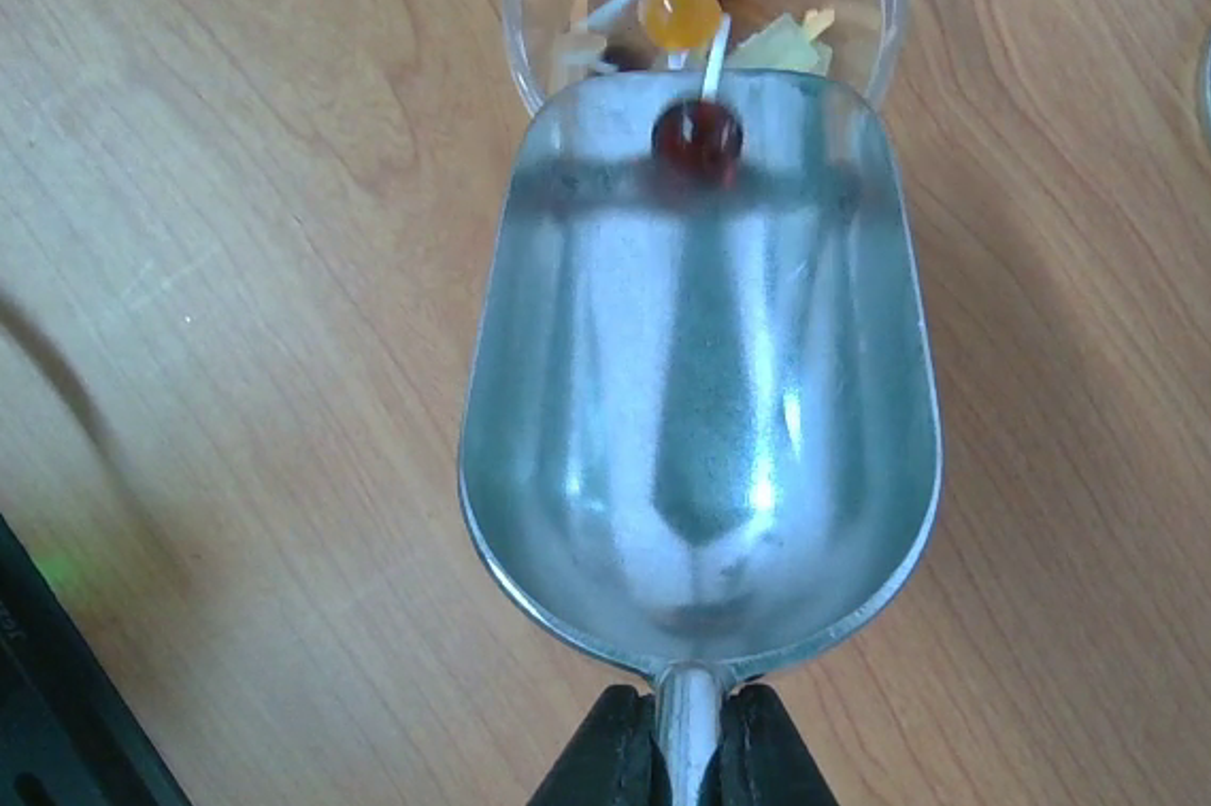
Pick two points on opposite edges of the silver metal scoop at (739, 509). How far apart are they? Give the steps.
Real size: about 5.4 cm
Edges: (465, 509), (935, 509)
Size in pixels = 935 - 465 = 470 px
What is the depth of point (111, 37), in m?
0.217
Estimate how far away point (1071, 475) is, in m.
0.236
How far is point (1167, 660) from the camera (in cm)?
23.9
